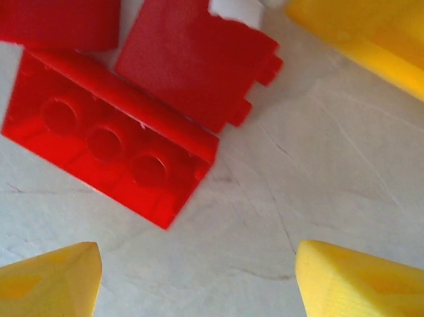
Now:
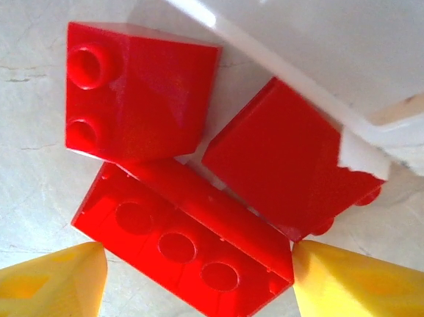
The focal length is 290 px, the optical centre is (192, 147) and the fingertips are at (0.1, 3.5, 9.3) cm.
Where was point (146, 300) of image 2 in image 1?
[104, 221]
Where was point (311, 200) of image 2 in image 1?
[212, 79]
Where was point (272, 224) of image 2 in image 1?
[189, 117]
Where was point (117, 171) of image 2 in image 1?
[36, 65]
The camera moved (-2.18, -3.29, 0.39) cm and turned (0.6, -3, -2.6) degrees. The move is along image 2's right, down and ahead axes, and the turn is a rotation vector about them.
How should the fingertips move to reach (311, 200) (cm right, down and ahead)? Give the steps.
In image 1: (212, 79)
Lens distortion: small
With the camera's turn undone = (212, 79) rotated by (-0.6, 3, 2.6) degrees = (230, 83)
Parallax in y = 83 - 200 = -117 px
Pixels from centre = 83 - 147 = -64 px
Depth = (focal length * move down - pixels from centre * move ahead) / parallax = (290 * (-3.29) - (-64) * 0.39) / (-117) = (-954.1 - (-24.96)) / (-117) = -929.14 / (-117) = 7.9 cm
Right of the camera = (x - centre x) * depth / focal length = (311 - 192) * 7.9 / 290 = 3.2 cm
Down from the camera = (y - centre y) * depth / focal length = (200 - 147) * 7.9 / 290 = 1.4 cm
From the fingertips = (right, down, depth) - fingertips = (3.2, 1.4, 7.9) - (0.1, 3.5, 9.3) = (3.1, -2.1, -1.4) cm
Between the fingers? no
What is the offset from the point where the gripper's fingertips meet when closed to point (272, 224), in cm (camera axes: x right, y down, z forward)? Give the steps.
In image 1: (189, 117)
Lens distortion: small
With the camera's turn undone = (189, 117) rotated by (-0.6, 3, 2.6) degrees = (205, 120)
Parallax in y = 120 - 224 = -104 px
Pixels from centre = 120 - 147 = -27 px
Depth = (focal length * move down - pixels from centre * move ahead) / parallax = (290 * (-3.29) - (-27) * 0.39) / (-104) = (-954.1 - (-10.53)) / (-104) = -943.57 / (-104) = 9.1 cm
Right of the camera = (x - centre x) * depth / focal length = (272 - 192) * 9.1 / 290 = 2.5 cm
Down from the camera = (y - centre y) * depth / focal length = (224 - 147) * 9.1 / 290 = 2.4 cm
From the fingertips = (right, down, depth) - fingertips = (2.5, 2.4, 9.1) - (0.1, 3.5, 9.3) = (2.4, -1.1, -0.2) cm
Between the fingers? maybe
